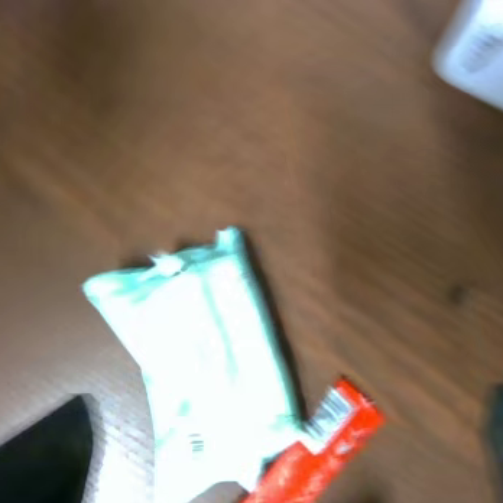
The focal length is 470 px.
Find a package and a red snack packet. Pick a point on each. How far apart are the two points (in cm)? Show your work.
Package: pixel (184, 311), depth ≈ 23.9 cm
Red snack packet: pixel (347, 419), depth ≈ 25.9 cm
Offset in the image plane ≈ 10.6 cm
Depth offset = 25.9 - 23.9 = 2.0 cm
Total distance = √(offset in the image plane² + depth offset²) = √(10.6² + 2.0²) = 10.8 cm
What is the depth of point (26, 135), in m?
0.279
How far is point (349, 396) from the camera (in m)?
0.262
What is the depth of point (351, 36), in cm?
29.9
